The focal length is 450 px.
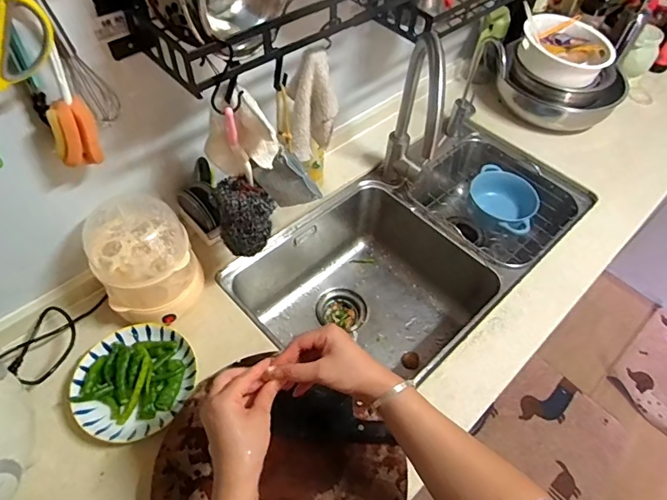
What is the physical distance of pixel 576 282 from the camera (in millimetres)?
833

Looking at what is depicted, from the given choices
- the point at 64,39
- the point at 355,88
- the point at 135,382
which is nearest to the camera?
the point at 64,39

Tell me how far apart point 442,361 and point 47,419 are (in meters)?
0.58

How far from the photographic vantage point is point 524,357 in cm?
74.3

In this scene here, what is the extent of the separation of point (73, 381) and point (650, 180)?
126.0 cm

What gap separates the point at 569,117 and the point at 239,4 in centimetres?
83.6

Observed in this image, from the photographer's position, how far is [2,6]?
1.398 feet

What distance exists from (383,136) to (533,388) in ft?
3.50

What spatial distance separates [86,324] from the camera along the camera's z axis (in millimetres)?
736

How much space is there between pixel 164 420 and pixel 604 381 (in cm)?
147.2

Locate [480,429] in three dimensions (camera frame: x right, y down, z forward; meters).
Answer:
(0.469, 0.572, 1.444)

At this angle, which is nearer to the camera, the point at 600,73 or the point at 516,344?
the point at 516,344

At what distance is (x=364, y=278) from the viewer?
1.05 m

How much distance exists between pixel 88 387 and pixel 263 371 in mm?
305

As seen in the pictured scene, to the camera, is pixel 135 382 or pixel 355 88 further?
pixel 355 88

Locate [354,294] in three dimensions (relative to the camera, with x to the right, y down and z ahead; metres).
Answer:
(0.048, 0.101, 1.034)

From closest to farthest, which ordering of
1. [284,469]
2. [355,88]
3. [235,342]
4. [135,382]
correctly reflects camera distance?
[284,469] < [135,382] < [235,342] < [355,88]

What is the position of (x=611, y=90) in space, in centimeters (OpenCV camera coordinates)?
(63.8, -36.8, 104.2)

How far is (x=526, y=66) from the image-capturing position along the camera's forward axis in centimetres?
103.2

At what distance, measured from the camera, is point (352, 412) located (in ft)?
2.02

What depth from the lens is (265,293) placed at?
94.1cm

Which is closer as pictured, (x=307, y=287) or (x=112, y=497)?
(x=112, y=497)

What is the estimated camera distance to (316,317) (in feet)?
3.29
